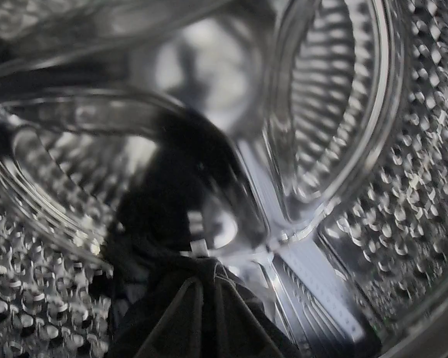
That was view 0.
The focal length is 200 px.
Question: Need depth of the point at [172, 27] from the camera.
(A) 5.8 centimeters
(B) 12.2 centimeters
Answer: B

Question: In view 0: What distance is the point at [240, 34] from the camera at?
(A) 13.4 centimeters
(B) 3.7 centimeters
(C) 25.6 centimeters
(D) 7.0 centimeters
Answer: A

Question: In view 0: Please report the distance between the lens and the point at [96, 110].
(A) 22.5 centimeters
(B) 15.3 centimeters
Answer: B

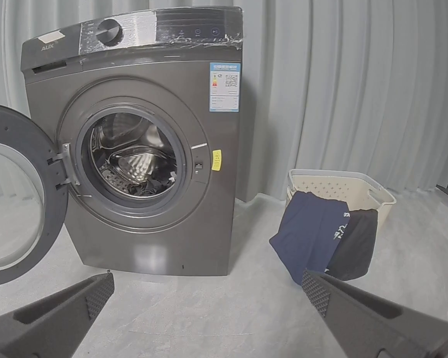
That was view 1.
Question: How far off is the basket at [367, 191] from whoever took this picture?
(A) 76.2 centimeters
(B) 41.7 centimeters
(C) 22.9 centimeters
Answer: A

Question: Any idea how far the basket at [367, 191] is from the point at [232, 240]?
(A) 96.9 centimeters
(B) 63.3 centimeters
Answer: B

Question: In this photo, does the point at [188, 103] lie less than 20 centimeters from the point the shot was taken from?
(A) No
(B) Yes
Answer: A

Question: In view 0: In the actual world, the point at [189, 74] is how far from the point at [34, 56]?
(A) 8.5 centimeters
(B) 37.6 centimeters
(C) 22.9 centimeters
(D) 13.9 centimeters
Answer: D

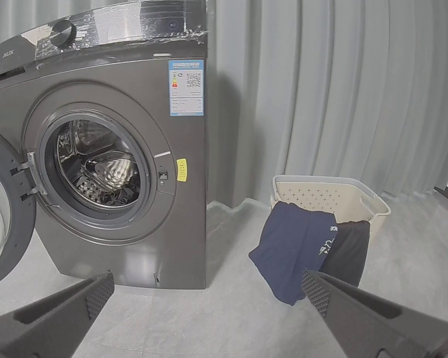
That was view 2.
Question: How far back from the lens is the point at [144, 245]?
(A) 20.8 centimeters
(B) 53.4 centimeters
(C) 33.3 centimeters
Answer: B

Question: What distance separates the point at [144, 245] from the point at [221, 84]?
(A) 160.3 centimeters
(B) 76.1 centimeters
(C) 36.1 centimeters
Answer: B

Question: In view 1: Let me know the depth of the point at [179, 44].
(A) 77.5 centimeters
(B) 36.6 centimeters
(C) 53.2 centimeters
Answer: B

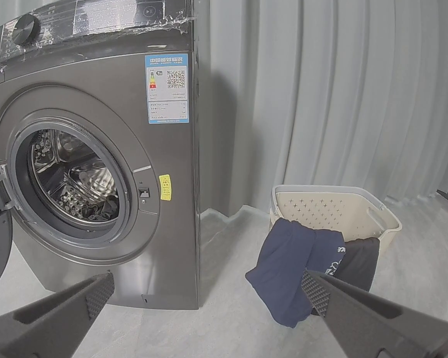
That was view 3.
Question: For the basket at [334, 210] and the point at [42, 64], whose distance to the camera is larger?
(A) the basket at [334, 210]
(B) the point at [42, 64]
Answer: A

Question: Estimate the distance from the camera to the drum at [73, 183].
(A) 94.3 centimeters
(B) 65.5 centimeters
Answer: B

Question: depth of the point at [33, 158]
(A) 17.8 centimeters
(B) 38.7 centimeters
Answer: B

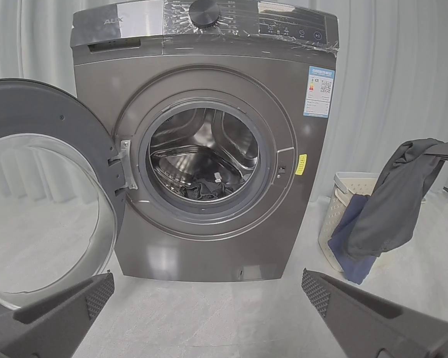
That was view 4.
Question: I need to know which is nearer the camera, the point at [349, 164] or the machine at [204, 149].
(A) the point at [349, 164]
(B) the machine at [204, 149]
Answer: B

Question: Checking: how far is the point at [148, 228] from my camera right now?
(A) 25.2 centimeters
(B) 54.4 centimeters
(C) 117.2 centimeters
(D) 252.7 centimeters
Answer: B

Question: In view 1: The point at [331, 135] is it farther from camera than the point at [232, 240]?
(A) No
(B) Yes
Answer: B

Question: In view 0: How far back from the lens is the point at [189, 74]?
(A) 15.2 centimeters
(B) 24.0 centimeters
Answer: A

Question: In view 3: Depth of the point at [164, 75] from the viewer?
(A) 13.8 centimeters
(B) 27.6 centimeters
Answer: B

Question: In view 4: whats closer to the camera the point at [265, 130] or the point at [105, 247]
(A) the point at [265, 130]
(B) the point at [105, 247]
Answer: B

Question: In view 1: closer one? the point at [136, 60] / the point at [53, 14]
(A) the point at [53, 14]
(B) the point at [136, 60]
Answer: B

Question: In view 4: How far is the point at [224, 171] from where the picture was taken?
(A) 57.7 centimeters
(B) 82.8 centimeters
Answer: B

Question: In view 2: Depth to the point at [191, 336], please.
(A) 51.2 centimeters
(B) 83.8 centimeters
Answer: A

